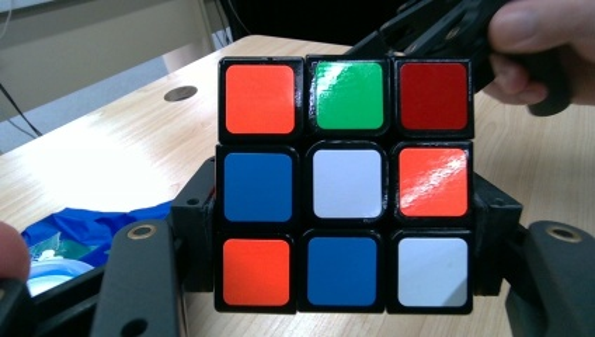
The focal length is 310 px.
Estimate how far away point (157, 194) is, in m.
0.281
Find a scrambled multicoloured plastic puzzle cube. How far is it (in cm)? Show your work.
Location: (344, 228)
Edges: (217, 183), (471, 185)
Span in the image = √((471 − 217)² + (185 − 183)²) = 254 px
True span ≈ 6.0 cm
Distance from the camera = focal length × true span / span in the image = 310 × 6.0 / 254 = 7.3 cm
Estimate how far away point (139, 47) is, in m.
1.499
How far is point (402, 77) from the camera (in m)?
0.071
